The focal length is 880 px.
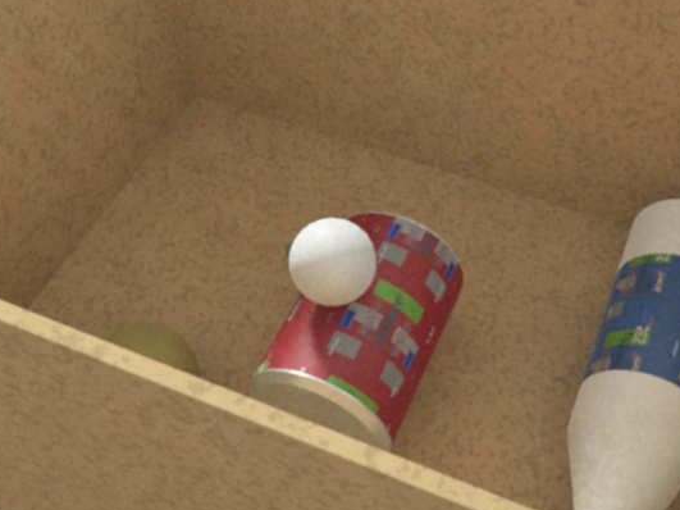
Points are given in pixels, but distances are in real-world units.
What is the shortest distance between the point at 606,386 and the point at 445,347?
102mm

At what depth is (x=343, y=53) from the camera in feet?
1.713

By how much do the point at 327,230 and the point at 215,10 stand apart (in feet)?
0.716

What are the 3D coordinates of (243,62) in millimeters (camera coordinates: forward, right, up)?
(565, -61, 123)

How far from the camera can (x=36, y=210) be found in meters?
0.484

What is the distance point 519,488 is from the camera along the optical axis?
16.89 inches

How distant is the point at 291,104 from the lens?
57.6 centimetres

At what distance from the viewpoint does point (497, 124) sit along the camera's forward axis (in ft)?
1.681

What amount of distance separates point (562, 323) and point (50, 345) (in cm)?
32.3

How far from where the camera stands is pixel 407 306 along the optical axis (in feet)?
1.365

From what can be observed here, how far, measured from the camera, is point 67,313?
502 mm

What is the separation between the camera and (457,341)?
0.482 metres

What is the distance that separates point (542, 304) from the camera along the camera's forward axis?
1.627ft

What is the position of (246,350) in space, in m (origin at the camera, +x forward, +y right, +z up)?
(0.483, -0.051, -0.053)

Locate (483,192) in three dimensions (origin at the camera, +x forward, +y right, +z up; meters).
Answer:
(0.549, 0.090, 0.039)
